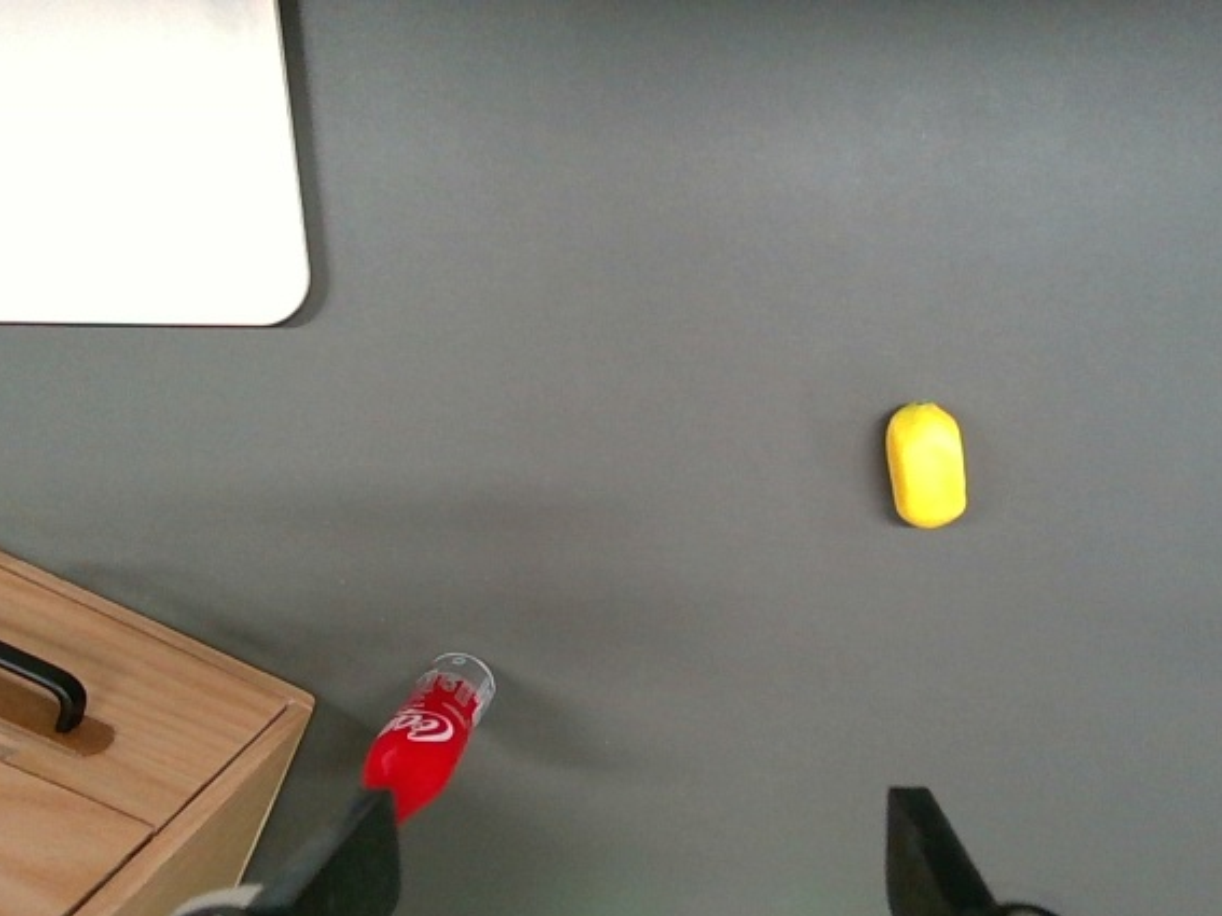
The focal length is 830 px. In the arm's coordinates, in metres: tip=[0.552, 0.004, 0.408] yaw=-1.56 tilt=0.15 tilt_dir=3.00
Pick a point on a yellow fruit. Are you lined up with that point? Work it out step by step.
Yellow fruit: at (921, 436)
Going straight down, the gripper lands at: (686, 425)
Gap right in the picture ≈ 0.146 m
Gap up in the picture ≈ -0.002 m
Picture right, in the arm's axes = (cos(yaw), sin(yaw)) = (cos(-1.56), sin(-1.56)) = (0.011, -1.000)
Picture up, in the arm's axes = (-sin(yaw), cos(yaw)) = (1.000, 0.011)
Move = gap right × picture right + gap up × picture up = 0.146 × (0.011, -1.000) + (-0.002) × (1.000, 0.011) = (0.000, -0.146) m
Goal = tip + move = (0.552, 0.004) + (0.000, -0.146) = (0.552, -0.142) m
Distance to move = √(0.000² + (-0.146)²) = 0.146 m
Lined up (within 0.02 m)? 0.146 ≥ 0.02, so no
